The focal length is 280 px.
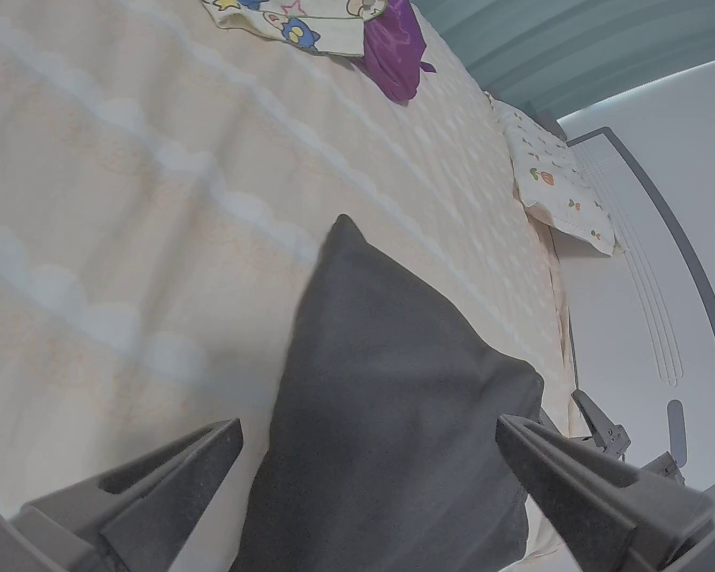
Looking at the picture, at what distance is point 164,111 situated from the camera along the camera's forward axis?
0.353ft

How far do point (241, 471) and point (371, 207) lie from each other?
0.586ft

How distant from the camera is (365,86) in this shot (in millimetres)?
249

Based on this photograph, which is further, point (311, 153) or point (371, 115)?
point (371, 115)

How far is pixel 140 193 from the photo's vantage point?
96 millimetres

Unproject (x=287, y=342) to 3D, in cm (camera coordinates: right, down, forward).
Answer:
(-3.3, 2.7, 12.9)

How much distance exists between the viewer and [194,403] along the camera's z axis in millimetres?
93

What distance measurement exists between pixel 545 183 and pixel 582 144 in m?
0.666

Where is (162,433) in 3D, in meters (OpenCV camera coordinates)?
(-0.071, 0.053, 0.081)

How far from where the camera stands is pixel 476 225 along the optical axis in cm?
35.4

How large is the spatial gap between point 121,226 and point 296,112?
0.136 metres

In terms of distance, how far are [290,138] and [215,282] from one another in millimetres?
106

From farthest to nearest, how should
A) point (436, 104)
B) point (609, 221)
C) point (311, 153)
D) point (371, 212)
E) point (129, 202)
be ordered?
point (609, 221), point (436, 104), point (371, 212), point (311, 153), point (129, 202)

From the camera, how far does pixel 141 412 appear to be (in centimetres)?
7.9

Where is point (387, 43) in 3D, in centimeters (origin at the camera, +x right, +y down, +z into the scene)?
(3.1, -26.4, 24.3)

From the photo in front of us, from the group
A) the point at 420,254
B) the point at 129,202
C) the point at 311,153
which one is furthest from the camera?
the point at 420,254

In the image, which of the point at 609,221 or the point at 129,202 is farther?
the point at 609,221

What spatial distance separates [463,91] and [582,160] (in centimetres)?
71.2

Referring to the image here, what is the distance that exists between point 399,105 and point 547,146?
0.908 metres

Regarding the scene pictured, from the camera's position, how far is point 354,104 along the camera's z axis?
0.224 meters

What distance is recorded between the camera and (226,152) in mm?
129

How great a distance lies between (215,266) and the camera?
11.4 cm

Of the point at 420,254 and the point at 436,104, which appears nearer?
the point at 420,254
